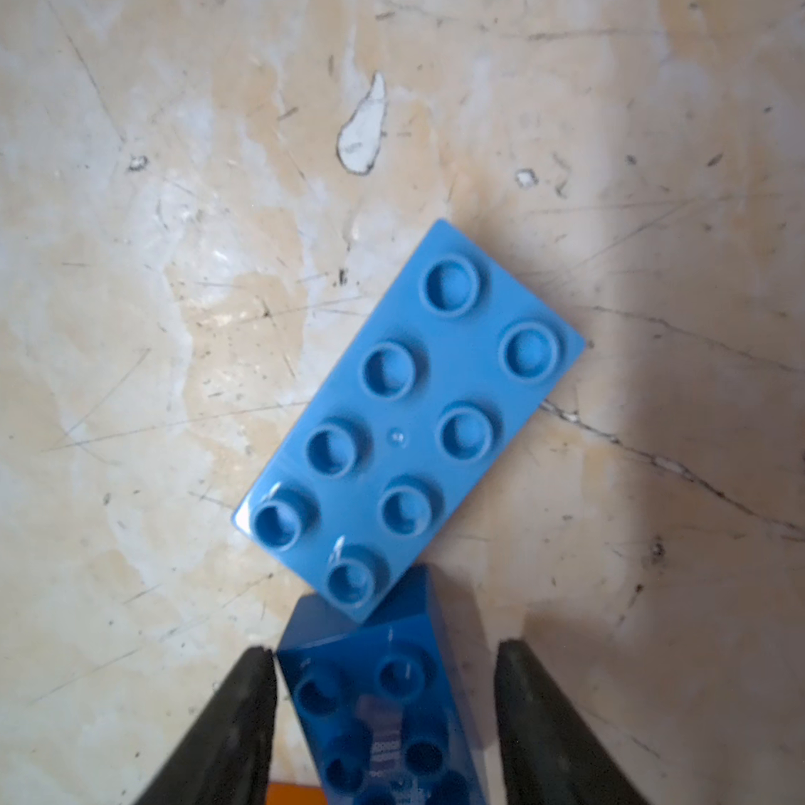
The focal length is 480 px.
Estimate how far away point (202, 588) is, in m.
0.116
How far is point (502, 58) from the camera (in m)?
0.092
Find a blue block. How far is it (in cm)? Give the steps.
Pixel: (461, 352)
Endpoints: (286, 565), (514, 279)
Span in pixels = √((514 − 286)² + (565 − 279)²) = 366 px
Real span ≈ 6.4 cm
Distance from the camera = focal length × real span ÷ span in pixels = 480 × 6.4 ÷ 366 = 8.4 cm
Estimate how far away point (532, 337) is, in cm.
8.2
